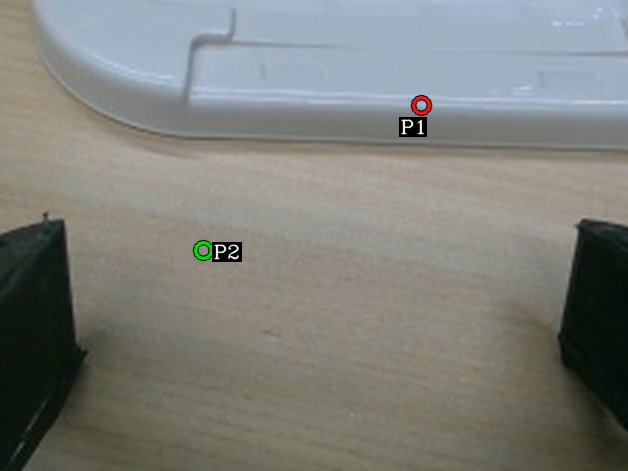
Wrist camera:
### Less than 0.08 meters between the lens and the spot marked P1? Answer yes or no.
no

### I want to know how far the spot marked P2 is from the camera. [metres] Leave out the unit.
0.109

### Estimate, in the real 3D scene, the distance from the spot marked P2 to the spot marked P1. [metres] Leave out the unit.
0.048

